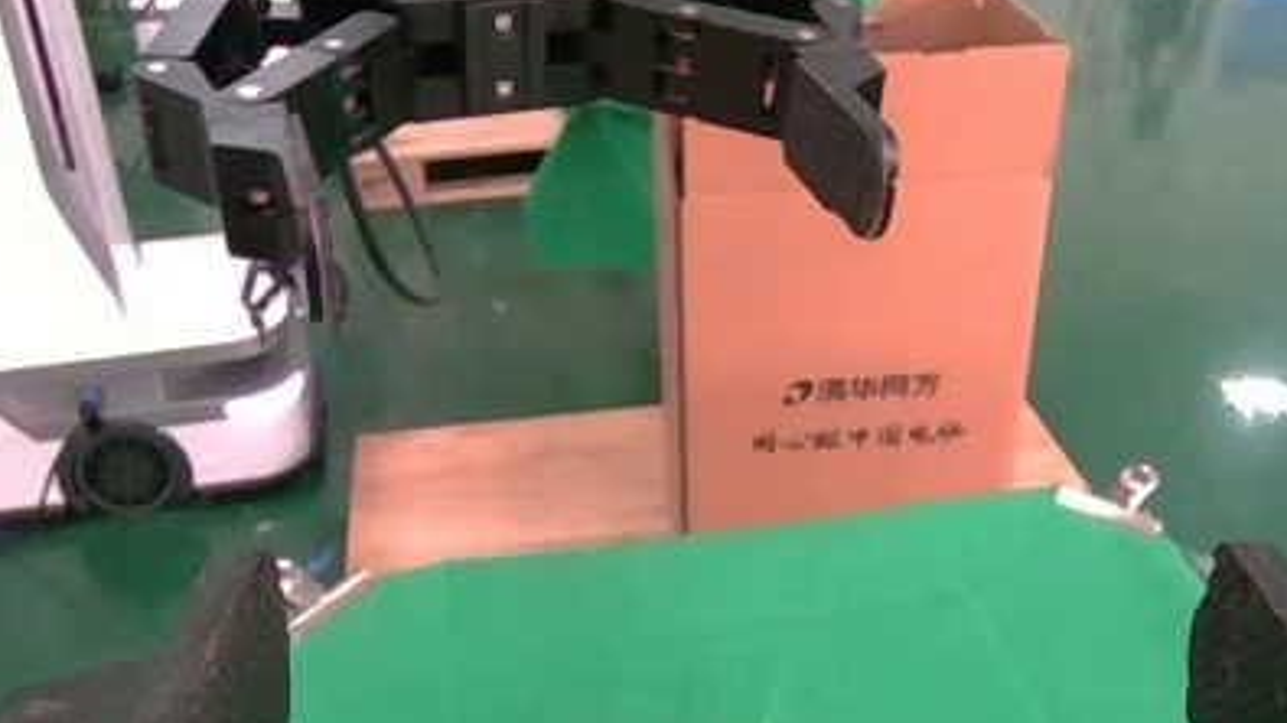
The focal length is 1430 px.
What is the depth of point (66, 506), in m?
1.94
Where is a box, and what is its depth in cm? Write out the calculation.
Pixel: (855, 340)
Endpoints: (662, 256), (1039, 246)
Apparent size = √((1039 − 662)² + (256 − 246)²) = 377 px
Physical size ≈ 35.5 cm
Distance from the camera = focal length × physical size / apparent size = 1430 × 35.5 / 377 = 134.7 cm
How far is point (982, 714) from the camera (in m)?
0.83
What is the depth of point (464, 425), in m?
2.05
